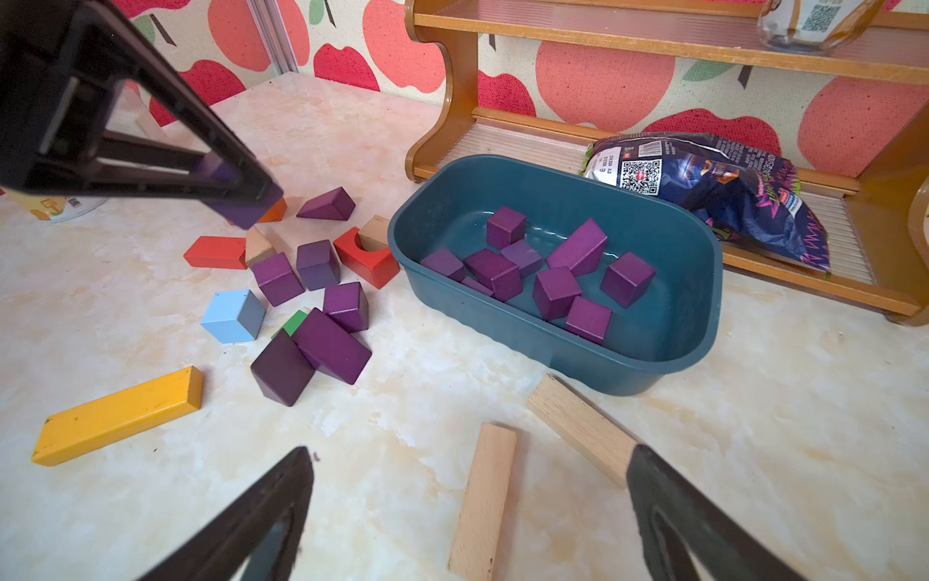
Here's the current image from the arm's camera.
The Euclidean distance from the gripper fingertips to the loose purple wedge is 343 mm.
